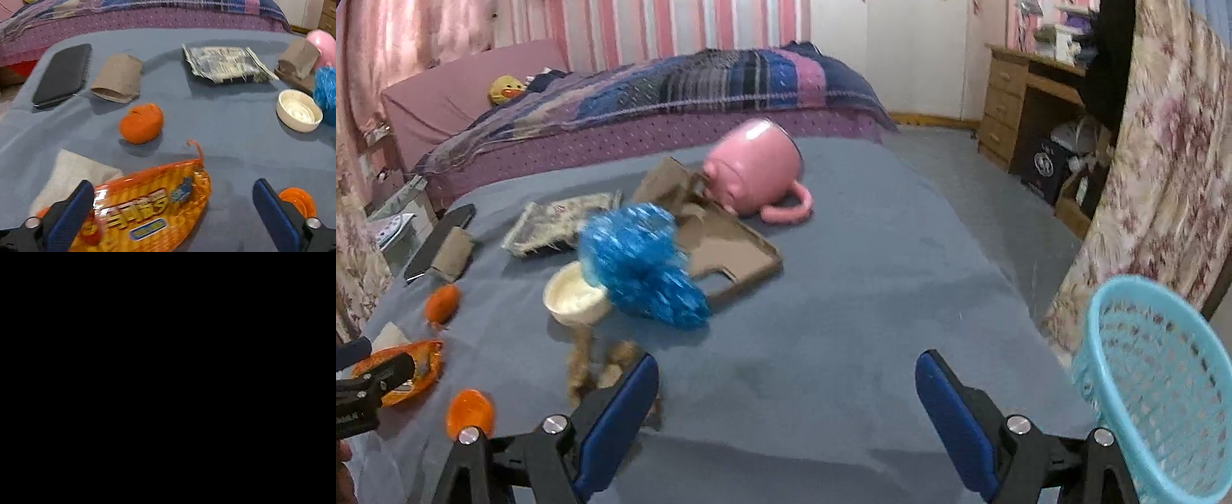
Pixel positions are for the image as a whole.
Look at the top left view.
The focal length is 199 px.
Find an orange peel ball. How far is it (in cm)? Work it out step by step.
Position in the image: (141, 123)
Edge pixels: (127, 142), (157, 107)
Apparent size = sqrt((157 - 127)**2 + (142 - 107)**2) = 46 px
Physical size ~ 4.5 cm
Depth = focal length * physical size / apparent size = 199 * 4.5 / 46 = 19.5 cm
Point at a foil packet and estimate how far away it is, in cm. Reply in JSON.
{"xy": [227, 64], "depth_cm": 25.9}
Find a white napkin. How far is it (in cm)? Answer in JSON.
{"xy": [70, 176], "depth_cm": 13.7}
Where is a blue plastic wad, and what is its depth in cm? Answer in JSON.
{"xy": [335, 99], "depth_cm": 16.7}
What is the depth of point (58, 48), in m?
0.342
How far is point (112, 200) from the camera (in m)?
0.123
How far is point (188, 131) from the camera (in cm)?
19.5
